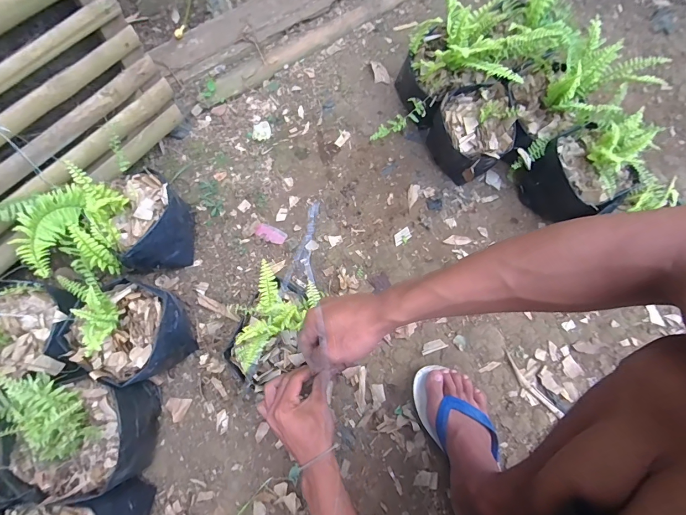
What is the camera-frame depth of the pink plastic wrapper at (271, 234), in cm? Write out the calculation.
Edge pixels: (257, 227), (284, 241)
True size parallel to the image plane ≈ 6.2 cm
Size in the image = sqrt((284 - 257)^2 + (241 - 227)^2) = 30 px
Focal length ≈ 350 px
Distance = focal length * true size / size in the image = 350 * 6.2 / 30 = 72.3 cm
